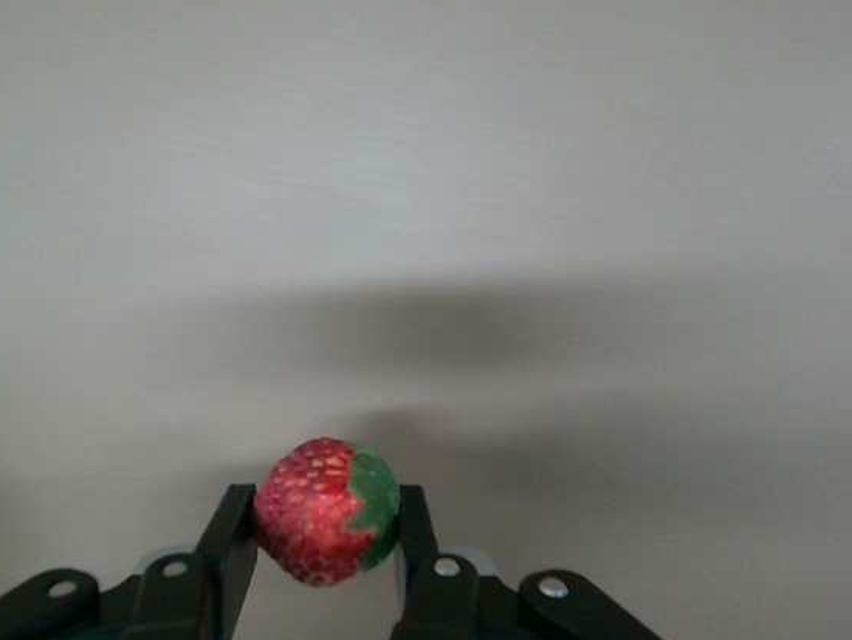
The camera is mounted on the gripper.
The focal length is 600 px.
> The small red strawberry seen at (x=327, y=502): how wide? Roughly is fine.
3 cm
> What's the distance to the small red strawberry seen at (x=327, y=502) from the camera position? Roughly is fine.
13 cm
